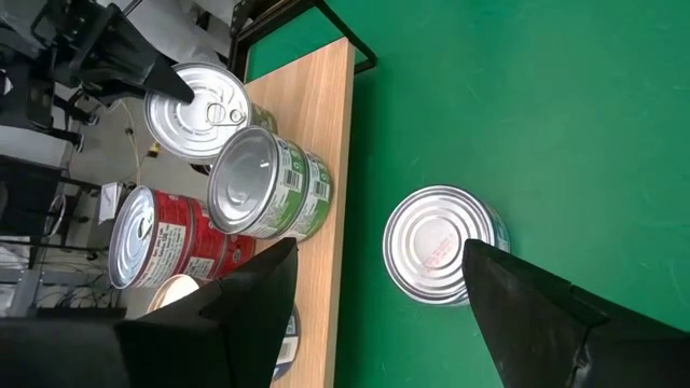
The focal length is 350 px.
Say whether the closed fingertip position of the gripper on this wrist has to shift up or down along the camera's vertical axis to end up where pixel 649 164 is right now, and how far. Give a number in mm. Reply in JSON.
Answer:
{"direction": "up", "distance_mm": 39}

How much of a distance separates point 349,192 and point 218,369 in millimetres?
283

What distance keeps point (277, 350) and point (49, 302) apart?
3.041m

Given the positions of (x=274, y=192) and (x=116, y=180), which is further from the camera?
(x=116, y=180)

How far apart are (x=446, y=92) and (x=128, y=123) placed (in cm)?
344.7

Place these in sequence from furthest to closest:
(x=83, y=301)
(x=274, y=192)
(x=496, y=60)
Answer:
(x=83, y=301) > (x=496, y=60) > (x=274, y=192)

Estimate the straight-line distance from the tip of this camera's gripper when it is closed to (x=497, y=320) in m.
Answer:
0.038

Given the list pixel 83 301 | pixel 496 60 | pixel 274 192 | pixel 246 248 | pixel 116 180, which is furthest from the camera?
pixel 116 180

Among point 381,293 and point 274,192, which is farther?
point 381,293

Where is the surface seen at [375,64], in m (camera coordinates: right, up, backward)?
(0.029, 0.138, -0.361)

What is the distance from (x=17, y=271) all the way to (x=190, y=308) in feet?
10.315

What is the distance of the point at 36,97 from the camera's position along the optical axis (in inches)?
10.63

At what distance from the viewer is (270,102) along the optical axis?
1.250 feet

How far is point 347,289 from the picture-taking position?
312 millimetres

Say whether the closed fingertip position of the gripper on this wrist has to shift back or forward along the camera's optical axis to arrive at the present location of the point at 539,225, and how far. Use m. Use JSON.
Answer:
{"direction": "forward", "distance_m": 0.123}

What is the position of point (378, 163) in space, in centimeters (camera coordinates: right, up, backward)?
(2.9, 3.2, -32.7)

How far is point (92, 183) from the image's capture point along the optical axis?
3.204m

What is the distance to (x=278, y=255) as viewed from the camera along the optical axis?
94 millimetres

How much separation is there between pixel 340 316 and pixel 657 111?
26.9cm

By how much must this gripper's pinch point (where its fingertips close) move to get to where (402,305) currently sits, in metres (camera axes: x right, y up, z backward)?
(0.033, -0.067, -0.167)

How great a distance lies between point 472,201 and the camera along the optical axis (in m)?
0.230

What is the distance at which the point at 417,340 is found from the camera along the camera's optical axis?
26.3cm

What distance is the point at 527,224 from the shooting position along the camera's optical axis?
9.30 inches

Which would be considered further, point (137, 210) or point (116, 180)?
point (116, 180)

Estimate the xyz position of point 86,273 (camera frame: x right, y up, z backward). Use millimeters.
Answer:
(-1969, -571, -2604)

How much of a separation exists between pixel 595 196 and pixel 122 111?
151.39 inches

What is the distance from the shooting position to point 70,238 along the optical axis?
10.189 feet
